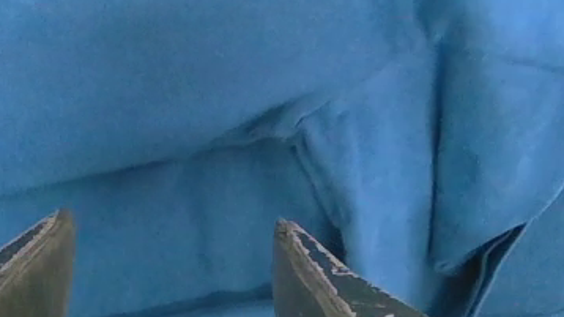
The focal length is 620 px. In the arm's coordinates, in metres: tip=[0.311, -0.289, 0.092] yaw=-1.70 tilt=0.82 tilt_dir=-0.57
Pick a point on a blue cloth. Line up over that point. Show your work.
Blue cloth: at (399, 55)
Going straight down, the gripper lands at: (95, 180)
Gap right in the image ≈ 0.118 m
Gap up in the image ≈ 0.044 m
Image right, in the arm's axes = (cos(yaw), sin(yaw)) = (cos(-1.70), sin(-1.70)) = (-0.129, -0.992)
Image up, in the arm's axes = (-sin(yaw), cos(yaw)) = (0.992, -0.129)
Move = gap right · image right + gap up · image up = 0.118 · (-0.129, -0.992) + 0.044 · (0.992, -0.129) = (0.028, -0.123) m
Target = tip + move = (0.311, -0.289) + (0.028, -0.123) = (0.339, -0.412) m
Length of the move = √(0.028² + (-0.123)²) = 0.126 m
Lined up to begin with (within 0.02 m)? 0.126 ≥ 0.02, so no
